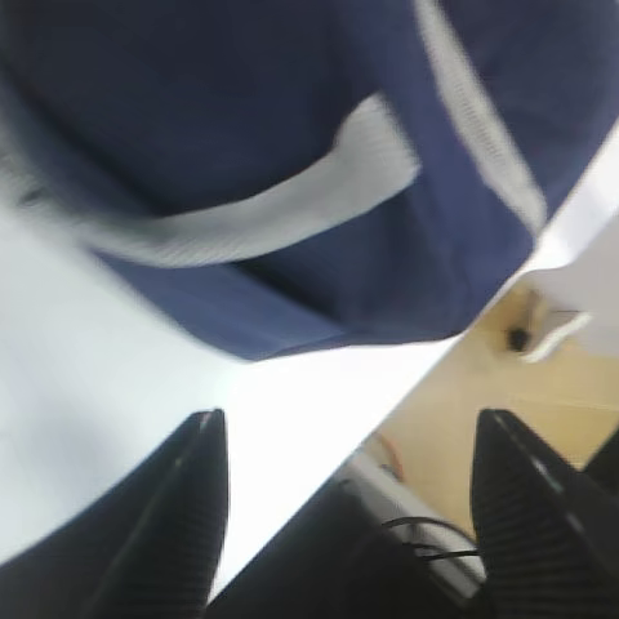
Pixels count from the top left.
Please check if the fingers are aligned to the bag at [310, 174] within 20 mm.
nope
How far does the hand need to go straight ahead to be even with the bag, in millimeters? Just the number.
50
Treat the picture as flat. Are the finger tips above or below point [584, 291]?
below
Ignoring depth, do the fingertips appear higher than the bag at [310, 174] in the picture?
nope
